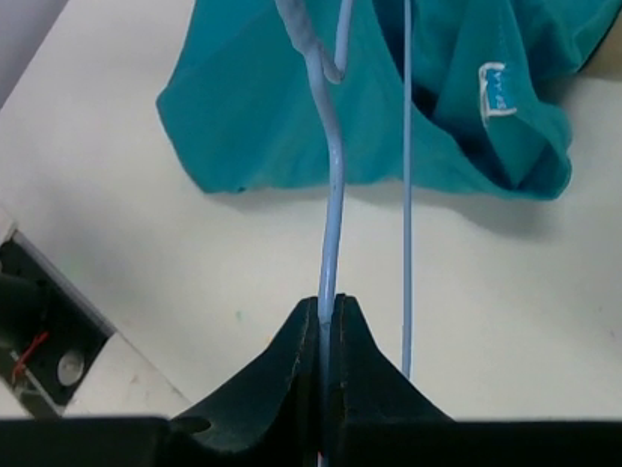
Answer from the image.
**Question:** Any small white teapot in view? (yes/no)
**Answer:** no

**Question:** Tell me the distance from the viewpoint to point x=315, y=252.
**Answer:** About 434 millimetres.

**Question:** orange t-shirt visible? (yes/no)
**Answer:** no

